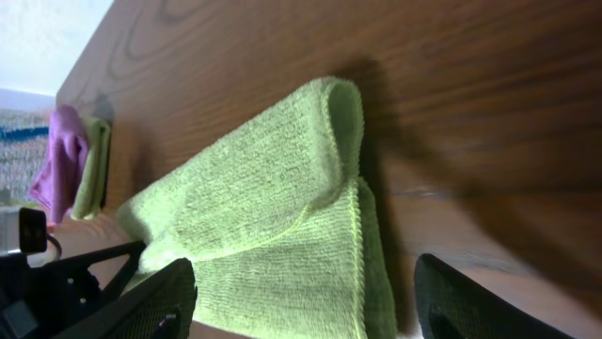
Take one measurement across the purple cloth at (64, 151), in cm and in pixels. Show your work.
True size: about 15.0 cm
Edges: (48, 208), (76, 112)
Size in the image = sqrt((76 - 48)^2 + (208 - 112)^2) = 100 px
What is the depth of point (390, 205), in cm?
13.1
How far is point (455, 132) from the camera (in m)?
0.11
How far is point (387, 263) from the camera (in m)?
0.13
